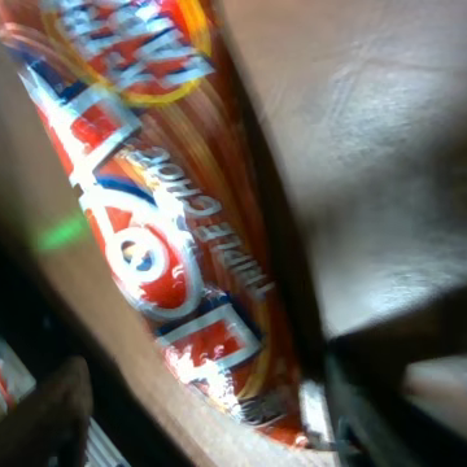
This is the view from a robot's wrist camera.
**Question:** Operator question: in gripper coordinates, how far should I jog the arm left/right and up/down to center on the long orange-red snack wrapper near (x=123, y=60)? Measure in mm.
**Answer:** 14 left, then 68 up

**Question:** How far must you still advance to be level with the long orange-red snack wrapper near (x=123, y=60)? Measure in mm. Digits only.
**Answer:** 11

